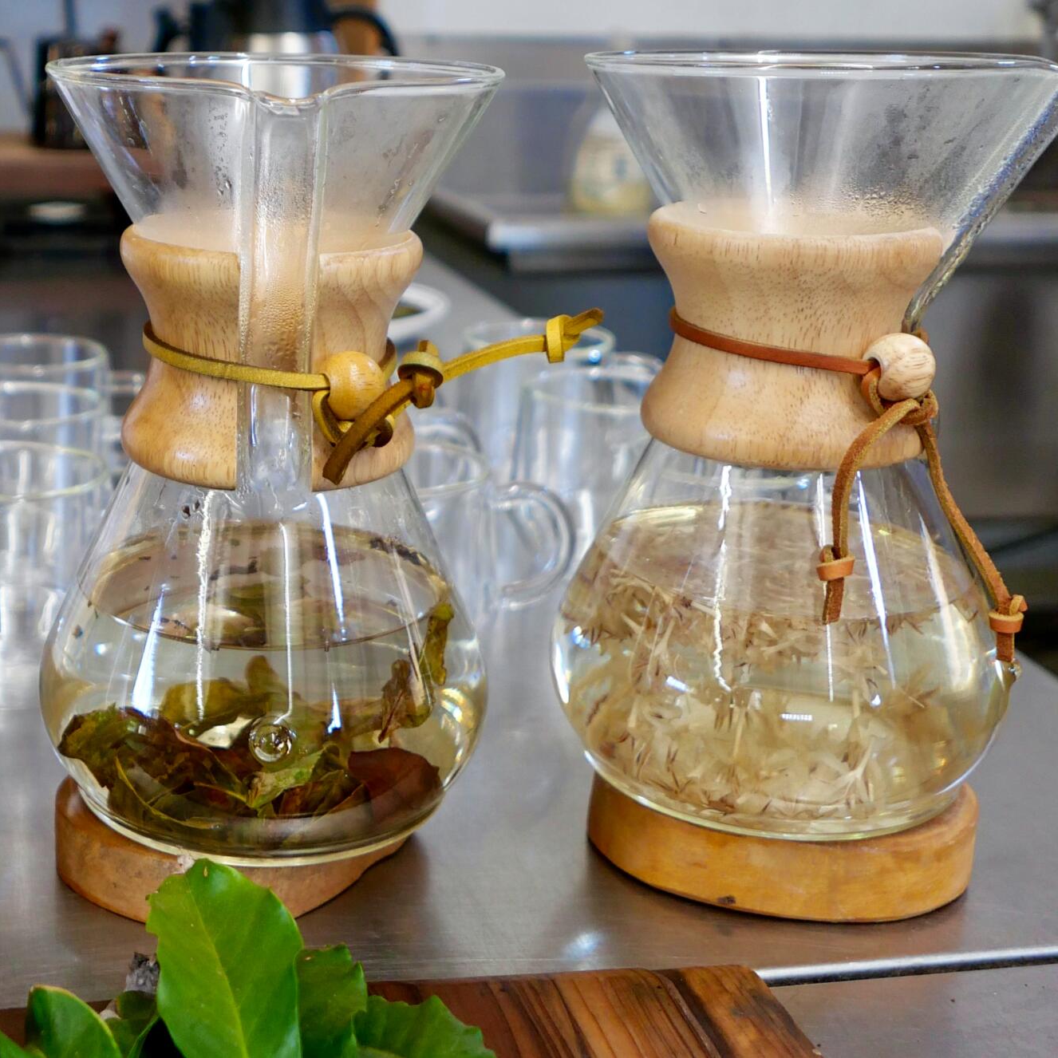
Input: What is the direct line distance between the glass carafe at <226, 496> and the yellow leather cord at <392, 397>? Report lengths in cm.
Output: Just about 6.3 centimetres.
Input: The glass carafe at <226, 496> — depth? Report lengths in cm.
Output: It's roughly 63.9 centimetres from the lens.
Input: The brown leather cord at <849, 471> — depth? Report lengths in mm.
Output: The depth is 631 millimetres.
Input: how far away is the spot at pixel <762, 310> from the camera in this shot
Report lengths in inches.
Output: Approximately 25.4 inches.
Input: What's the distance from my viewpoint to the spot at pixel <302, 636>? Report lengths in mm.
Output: I'd estimate 632 millimetres.
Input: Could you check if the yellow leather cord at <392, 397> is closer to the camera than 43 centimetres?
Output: no
